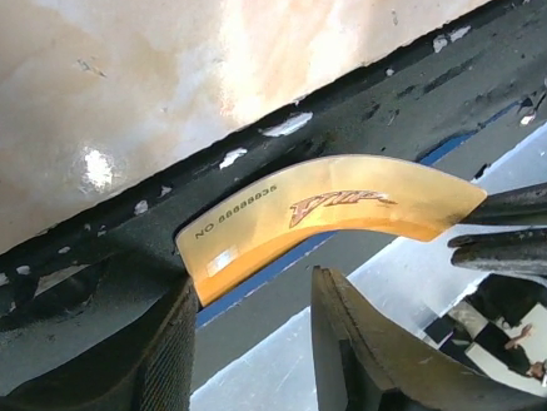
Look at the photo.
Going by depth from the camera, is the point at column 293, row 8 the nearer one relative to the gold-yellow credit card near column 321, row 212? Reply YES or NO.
YES
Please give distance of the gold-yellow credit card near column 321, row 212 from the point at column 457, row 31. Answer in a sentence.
Going straight from the gold-yellow credit card near column 321, row 212 to the point at column 457, row 31 covers 67 mm.
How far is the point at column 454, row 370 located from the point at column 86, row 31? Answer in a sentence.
The Euclidean distance from the point at column 454, row 370 to the point at column 86, row 31 measures 74 mm.
